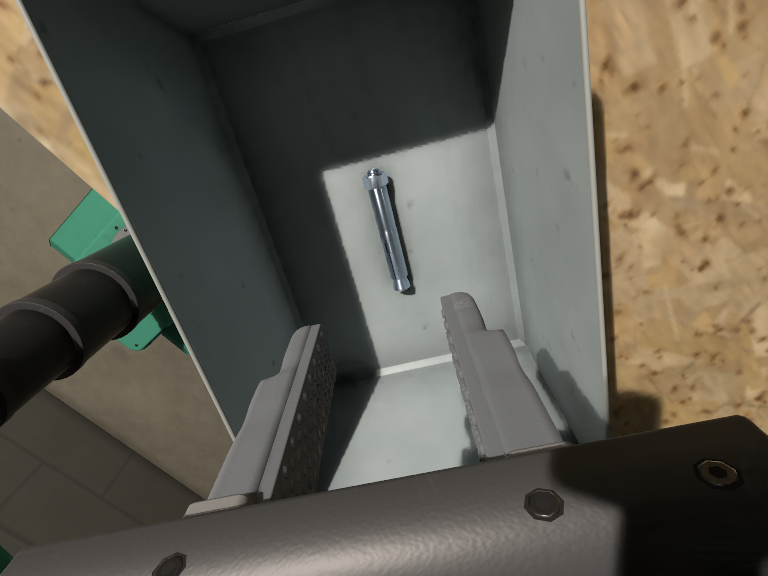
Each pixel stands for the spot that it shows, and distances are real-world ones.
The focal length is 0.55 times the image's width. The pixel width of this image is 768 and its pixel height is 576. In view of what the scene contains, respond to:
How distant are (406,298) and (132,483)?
62.80 inches

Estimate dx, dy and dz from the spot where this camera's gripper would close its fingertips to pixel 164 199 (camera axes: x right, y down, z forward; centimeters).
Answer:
(-9.9, -5.6, 4.1)

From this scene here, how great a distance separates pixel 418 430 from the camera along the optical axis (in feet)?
0.967

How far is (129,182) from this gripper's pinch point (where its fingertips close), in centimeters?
11.8

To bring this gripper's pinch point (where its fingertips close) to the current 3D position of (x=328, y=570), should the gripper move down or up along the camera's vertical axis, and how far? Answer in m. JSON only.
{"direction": "down", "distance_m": 0.018}

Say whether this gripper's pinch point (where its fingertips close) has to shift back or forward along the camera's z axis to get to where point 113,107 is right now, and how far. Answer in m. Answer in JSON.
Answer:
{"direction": "forward", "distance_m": 0.020}

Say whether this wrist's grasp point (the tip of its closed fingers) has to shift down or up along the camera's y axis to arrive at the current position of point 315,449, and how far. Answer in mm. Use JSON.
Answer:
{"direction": "down", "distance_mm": 27}

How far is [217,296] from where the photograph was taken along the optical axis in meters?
0.220

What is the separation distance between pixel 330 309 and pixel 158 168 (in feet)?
0.544

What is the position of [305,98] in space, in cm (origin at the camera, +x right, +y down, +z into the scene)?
(-5.0, -12.0, 27.3)

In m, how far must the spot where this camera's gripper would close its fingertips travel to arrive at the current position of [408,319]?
0.184

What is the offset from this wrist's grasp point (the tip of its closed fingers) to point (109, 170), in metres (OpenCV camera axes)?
(-0.103, -0.060, 0.009)

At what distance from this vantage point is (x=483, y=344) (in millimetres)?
111

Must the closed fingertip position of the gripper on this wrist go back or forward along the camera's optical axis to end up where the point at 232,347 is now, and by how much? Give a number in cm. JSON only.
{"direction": "forward", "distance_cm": 7.2}

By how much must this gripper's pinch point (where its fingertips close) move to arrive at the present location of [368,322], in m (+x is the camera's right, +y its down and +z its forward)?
(-0.013, 0.011, 0.184)

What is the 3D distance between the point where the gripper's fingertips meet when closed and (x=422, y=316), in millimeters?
184

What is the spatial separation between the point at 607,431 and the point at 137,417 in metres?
1.662

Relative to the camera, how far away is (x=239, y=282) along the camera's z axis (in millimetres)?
249

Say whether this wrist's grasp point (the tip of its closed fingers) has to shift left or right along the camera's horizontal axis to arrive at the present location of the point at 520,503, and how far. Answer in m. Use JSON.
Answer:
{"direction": "right", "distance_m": 0.016}

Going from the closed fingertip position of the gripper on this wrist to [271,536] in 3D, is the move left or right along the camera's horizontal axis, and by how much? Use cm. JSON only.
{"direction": "left", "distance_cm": 1.6}
